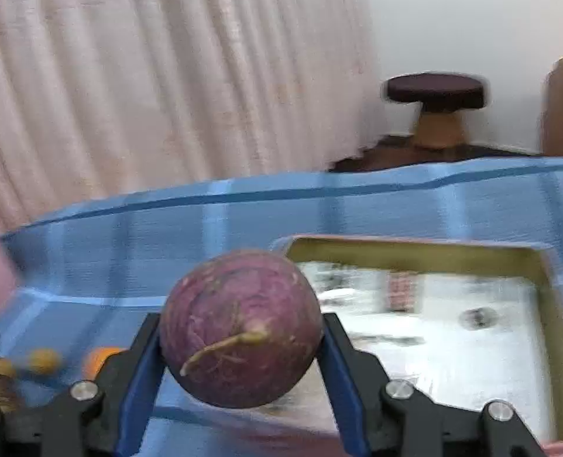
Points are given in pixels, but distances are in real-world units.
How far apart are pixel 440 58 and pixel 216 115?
1.667m

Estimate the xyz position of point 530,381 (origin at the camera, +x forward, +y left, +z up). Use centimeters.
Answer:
(16.8, -15.8, -9.2)

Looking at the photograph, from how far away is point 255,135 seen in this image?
149.1 cm

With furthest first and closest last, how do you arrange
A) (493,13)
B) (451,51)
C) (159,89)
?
(451,51) → (493,13) → (159,89)

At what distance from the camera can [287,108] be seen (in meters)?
1.667

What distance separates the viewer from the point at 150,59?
1081 mm

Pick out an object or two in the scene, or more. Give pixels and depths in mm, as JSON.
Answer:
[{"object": "purple fruit", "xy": [241, 329], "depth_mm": 89}]

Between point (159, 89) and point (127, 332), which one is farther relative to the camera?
point (159, 89)

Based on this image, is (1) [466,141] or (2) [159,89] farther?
(1) [466,141]

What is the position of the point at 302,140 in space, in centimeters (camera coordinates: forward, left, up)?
(182.5, -11.6, 45.4)

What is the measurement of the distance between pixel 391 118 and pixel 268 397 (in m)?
2.627

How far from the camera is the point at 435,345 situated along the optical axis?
213mm

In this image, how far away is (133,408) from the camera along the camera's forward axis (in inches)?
2.90

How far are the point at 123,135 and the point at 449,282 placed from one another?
113.3 cm

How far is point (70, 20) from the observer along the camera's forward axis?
2.713ft

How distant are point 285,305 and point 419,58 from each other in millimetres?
2530

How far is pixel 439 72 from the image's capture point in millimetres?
1951

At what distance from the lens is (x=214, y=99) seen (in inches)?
50.83
